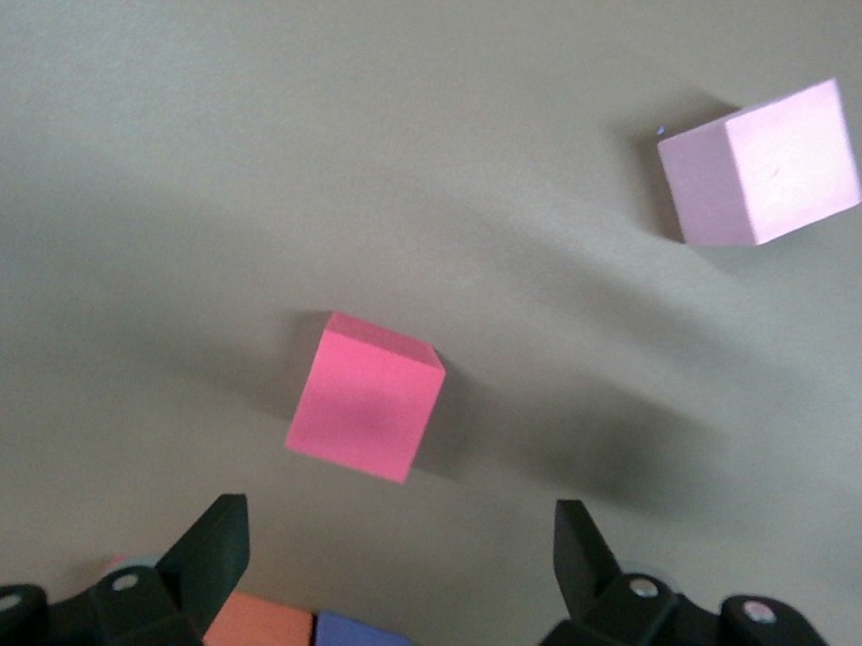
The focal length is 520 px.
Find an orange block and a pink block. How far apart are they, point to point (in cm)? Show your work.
Orange block: pixel (249, 619), depth ≈ 29.4 cm
Pink block: pixel (764, 171), depth ≈ 25.0 cm
Offset in the image plane ≈ 35.8 cm
Depth offset = 29.4 - 25.0 = 4.4 cm
Distance = sqrt(offset in the image plane^2 + depth offset^2) = sqrt(35.8^2 + 4.4^2) = 36.1 cm
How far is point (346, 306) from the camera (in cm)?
29.3
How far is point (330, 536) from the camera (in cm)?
31.2
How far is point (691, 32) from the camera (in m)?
0.295
